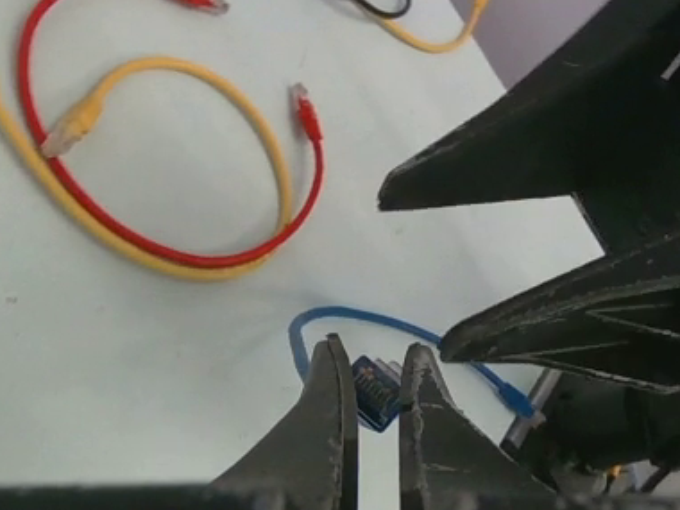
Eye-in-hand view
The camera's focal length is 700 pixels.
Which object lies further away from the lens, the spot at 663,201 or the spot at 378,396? The spot at 663,201
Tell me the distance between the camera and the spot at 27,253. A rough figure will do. 33 centimeters
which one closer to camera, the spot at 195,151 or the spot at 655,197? The spot at 655,197
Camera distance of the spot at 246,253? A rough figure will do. 40 centimeters
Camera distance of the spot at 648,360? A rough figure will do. 20 centimeters
